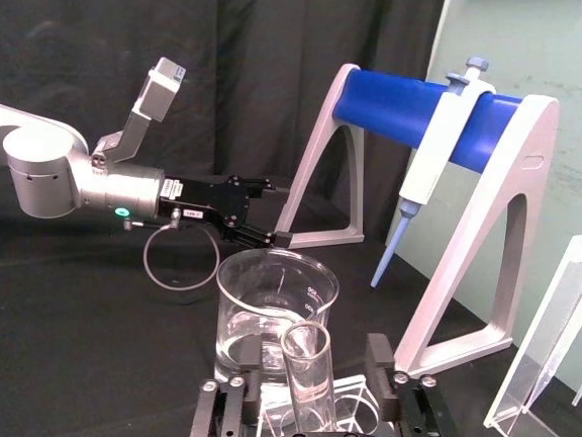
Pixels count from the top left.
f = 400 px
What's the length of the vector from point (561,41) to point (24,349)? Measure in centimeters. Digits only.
88.7
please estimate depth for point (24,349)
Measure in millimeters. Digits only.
362
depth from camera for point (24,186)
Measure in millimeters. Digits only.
394
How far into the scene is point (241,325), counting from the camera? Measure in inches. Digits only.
11.1
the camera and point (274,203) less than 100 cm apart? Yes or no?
Yes.
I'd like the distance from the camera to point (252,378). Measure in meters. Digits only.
0.140
